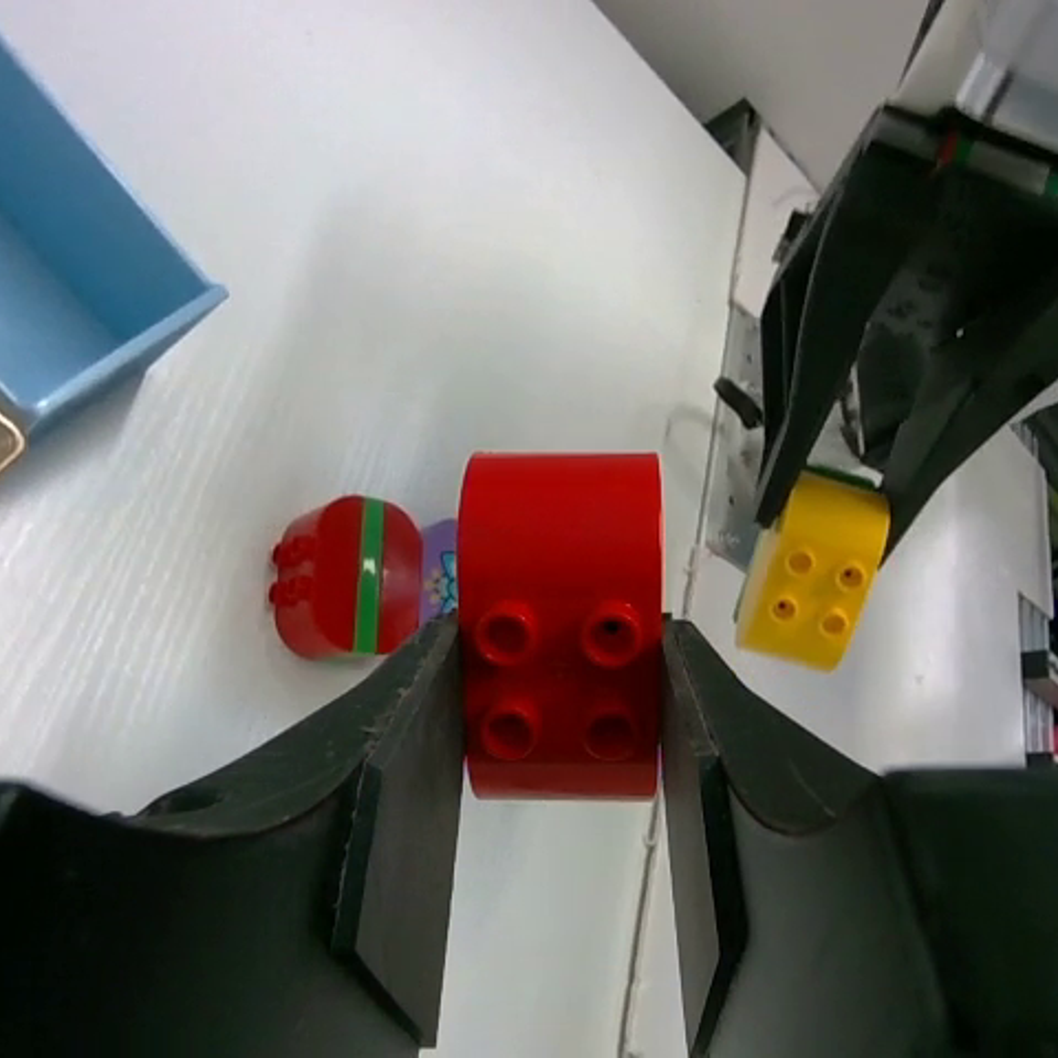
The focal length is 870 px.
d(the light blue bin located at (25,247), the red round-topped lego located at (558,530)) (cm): 28.0
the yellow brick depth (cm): 26.5
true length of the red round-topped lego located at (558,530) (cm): 5.5
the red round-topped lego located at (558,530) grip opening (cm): 3.1
